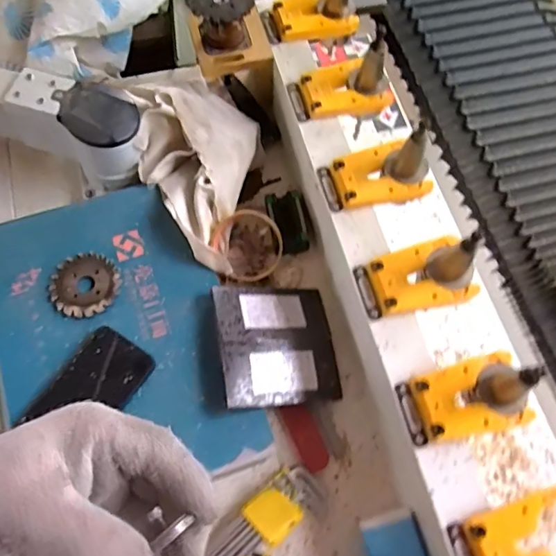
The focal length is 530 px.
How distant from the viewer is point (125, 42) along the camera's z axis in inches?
30.72

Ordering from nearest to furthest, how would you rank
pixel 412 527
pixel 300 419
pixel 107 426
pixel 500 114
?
1. pixel 107 426
2. pixel 412 527
3. pixel 300 419
4. pixel 500 114

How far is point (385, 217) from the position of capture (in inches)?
26.83

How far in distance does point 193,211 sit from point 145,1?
0.336 m

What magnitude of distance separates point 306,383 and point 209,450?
0.122 metres

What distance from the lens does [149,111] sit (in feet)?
2.024

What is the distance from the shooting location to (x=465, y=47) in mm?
1027

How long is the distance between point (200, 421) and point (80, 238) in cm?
25.6

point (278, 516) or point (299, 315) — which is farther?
point (299, 315)

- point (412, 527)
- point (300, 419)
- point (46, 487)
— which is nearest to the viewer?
point (46, 487)

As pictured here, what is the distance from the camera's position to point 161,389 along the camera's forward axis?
553 mm

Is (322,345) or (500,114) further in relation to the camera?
(500,114)

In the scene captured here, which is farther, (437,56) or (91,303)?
(437,56)

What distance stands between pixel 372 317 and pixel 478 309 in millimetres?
193

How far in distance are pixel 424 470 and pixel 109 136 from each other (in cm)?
47.3

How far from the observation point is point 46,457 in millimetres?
260

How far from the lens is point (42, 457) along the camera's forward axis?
0.259 metres

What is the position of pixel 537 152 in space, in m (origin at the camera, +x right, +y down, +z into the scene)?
(0.459, -0.221, 0.929)

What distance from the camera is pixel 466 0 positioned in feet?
3.554

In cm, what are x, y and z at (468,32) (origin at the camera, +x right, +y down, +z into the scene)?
(38.1, -49.0, 104.6)

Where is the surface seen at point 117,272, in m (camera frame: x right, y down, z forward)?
(-0.182, -0.007, 0.595)

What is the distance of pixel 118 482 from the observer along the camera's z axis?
28.1 cm

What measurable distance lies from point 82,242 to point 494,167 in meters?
0.695
